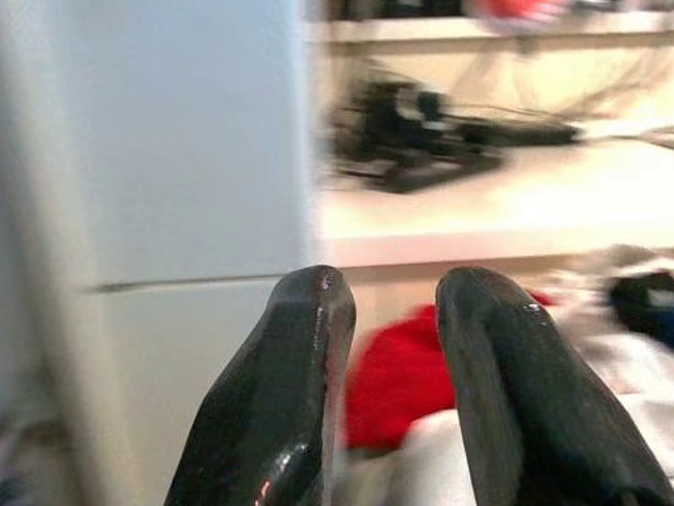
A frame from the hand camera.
The depth of pixel (123, 334) is 31.1 centimetres.
The depth of pixel (231, 224) is 29.3 centimetres.
The depth of pixel (633, 355) is 31.9 centimetres.
The depth of pixel (435, 161) is 78.0 centimetres.
The depth of pixel (59, 277) is 28.7 centimetres.
The depth of pixel (647, 277) is 37.6 centimetres.
distance from pixel (647, 277) to pixel (231, 224) is roughly 29.5 centimetres
The picture puts pixel (670, 452) at a depth of 25.8 centimetres.
